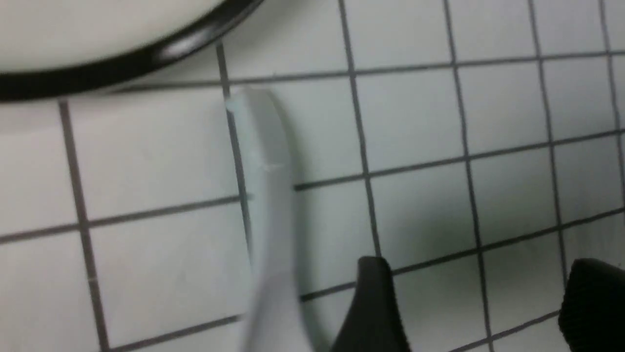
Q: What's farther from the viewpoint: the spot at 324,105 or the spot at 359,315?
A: The spot at 324,105 lies farther out.
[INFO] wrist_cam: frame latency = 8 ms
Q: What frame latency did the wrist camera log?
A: The wrist camera logged a frame latency of 8 ms.
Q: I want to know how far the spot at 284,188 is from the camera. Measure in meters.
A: That's 0.159 m.
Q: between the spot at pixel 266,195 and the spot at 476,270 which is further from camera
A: I think the spot at 476,270.
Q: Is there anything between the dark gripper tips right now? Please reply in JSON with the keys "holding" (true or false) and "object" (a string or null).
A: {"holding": false, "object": null}
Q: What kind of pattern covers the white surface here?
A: A grid of dark lines
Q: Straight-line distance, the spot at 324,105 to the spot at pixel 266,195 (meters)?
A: That's roughly 0.041 m.
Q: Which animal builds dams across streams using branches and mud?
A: The beaver
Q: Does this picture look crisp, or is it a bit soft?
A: It looks soft and somewhat blurry, especially around the pale object in the foreground.
